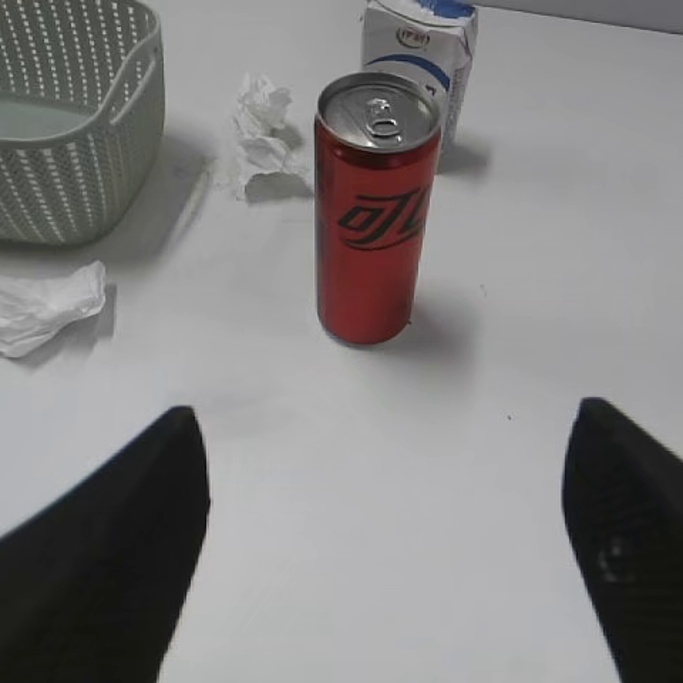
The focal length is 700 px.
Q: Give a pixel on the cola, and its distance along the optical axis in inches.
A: 374,214, 12.2 inches
